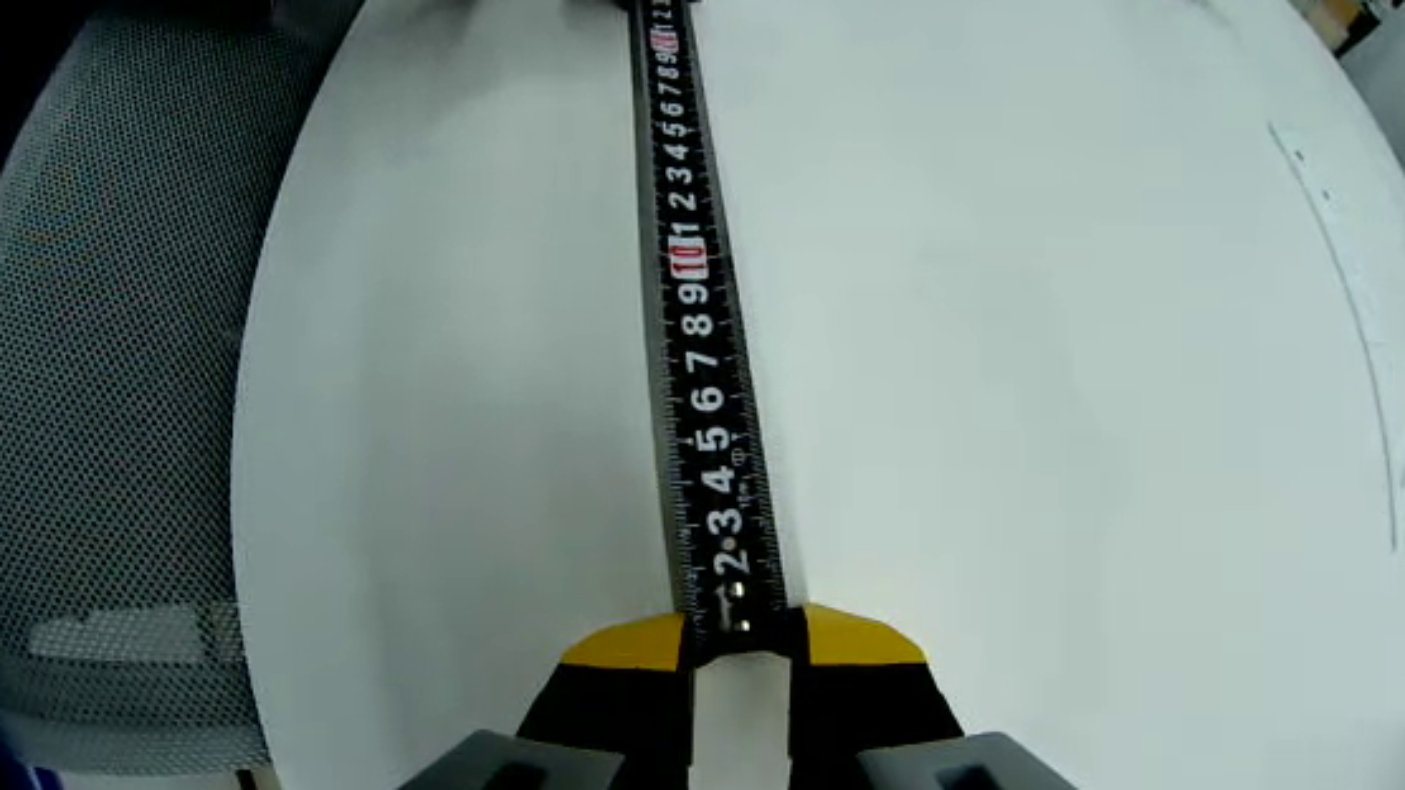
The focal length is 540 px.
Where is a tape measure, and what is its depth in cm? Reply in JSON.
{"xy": [705, 416], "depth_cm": 12.0}
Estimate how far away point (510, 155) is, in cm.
17.0
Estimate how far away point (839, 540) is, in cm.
13.3
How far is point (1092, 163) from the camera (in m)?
0.176
